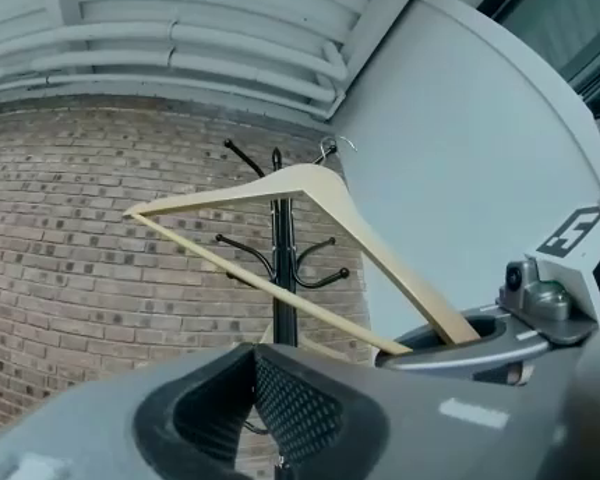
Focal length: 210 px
Q: Is the rack at pixel (282,254) or is the point at (310,113) the farther one from the camera?
A: The point at (310,113)
Q: When you look at this photo, can you tell me which of the two, the point at (228,69) or the point at (349,230), is positioned farther away from the camera that took it?
A: The point at (228,69)
Q: Which object lies further away from the lens, the point at (63,159) or the point at (108,98)?
A: The point at (108,98)
Q: How far does the camera sit from the point at (144,110)?
A: 86.3 centimetres
Q: Give the 3D distance separating the point at (310,113) and the point at (63,159).
A: 153.8 centimetres
Q: depth of the point at (203,268)
A: 75.2 centimetres
Q: Quick check: how far is the rack at pixel (282,254) from the point at (144,110)?
A: 118.5 centimetres
